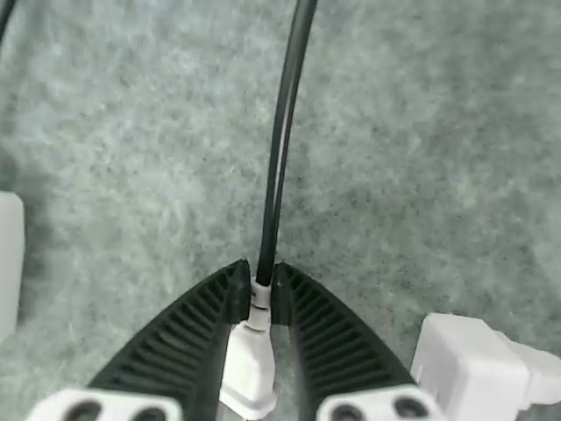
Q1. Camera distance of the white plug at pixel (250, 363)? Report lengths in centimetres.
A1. 12.7 centimetres

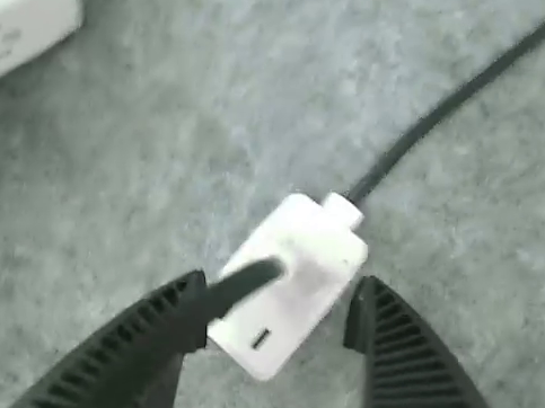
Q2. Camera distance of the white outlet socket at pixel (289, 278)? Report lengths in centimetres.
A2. 14.7 centimetres

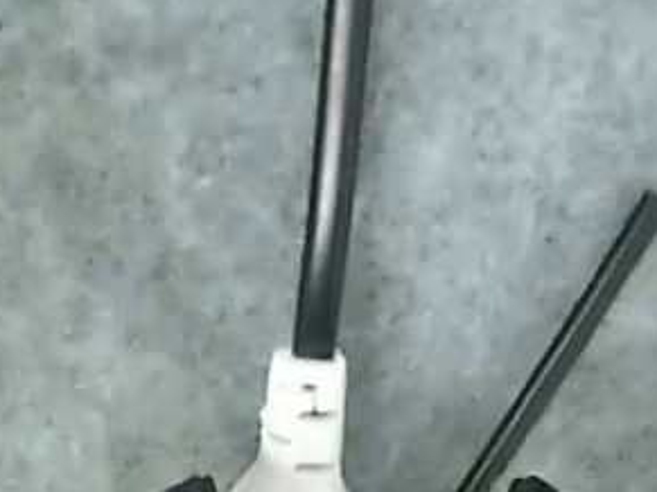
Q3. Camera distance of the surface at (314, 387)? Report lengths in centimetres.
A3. 13.1 centimetres

